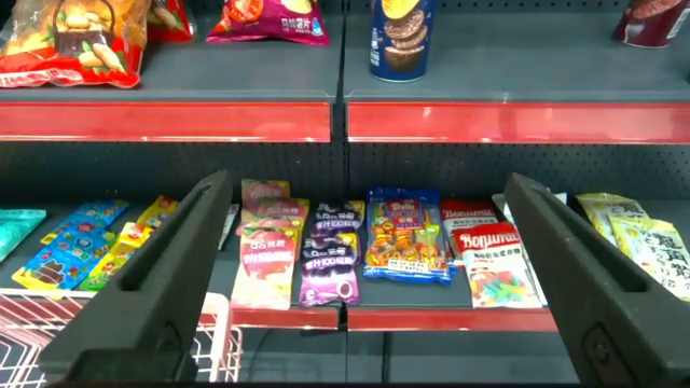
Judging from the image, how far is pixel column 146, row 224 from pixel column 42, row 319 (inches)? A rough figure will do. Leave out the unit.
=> 12
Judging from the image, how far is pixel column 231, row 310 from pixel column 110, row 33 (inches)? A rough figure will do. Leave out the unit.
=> 13
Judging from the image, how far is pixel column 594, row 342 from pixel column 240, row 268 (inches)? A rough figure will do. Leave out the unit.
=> 26
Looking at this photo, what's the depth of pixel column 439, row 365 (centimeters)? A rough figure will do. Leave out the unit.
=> 94
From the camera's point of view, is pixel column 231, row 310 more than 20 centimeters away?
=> yes
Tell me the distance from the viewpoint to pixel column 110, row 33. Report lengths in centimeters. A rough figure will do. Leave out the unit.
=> 38
